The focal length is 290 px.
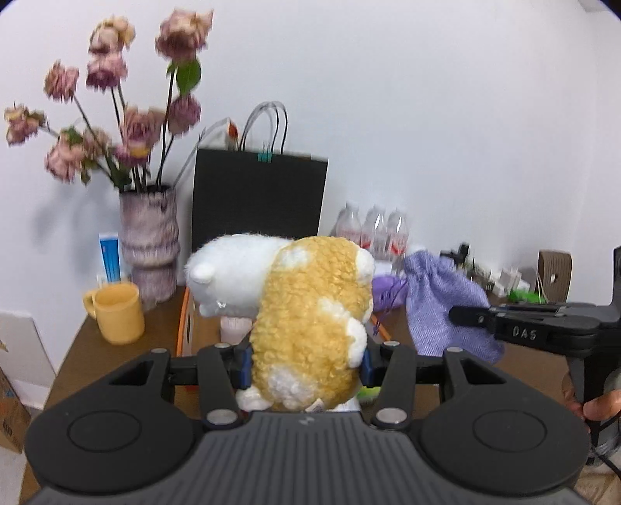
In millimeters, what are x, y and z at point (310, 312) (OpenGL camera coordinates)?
(1, -21, -118)

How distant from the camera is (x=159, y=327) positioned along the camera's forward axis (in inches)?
19.69

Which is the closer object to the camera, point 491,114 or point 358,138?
point 358,138

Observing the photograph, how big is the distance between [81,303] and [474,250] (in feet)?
4.17

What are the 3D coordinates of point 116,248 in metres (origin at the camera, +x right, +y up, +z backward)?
(-0.408, 0.028, -0.521)

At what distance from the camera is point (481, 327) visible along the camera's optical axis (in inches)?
8.69

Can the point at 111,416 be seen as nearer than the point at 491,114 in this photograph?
Yes

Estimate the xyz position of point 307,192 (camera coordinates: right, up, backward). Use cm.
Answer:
(-0.2, 13.4, -55.8)

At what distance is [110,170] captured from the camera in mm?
424

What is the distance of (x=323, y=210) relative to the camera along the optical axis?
714mm

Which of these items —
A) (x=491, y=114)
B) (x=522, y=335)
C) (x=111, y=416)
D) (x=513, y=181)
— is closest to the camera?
(x=111, y=416)

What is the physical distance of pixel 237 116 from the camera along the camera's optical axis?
56.9cm

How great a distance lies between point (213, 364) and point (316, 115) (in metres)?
0.64

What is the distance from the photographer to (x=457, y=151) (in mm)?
741

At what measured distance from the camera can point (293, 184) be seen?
0.55m

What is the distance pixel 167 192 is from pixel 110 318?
0.843 feet

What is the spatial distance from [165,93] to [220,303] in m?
0.58

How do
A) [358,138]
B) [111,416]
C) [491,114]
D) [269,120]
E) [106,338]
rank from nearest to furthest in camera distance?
1. [111,416]
2. [106,338]
3. [269,120]
4. [358,138]
5. [491,114]

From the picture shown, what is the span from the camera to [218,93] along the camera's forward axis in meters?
0.54

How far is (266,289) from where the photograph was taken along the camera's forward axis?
0.13 meters

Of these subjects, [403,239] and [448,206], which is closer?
[403,239]

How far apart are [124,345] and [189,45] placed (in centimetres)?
48.5

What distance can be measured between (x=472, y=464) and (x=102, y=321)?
54.3 cm
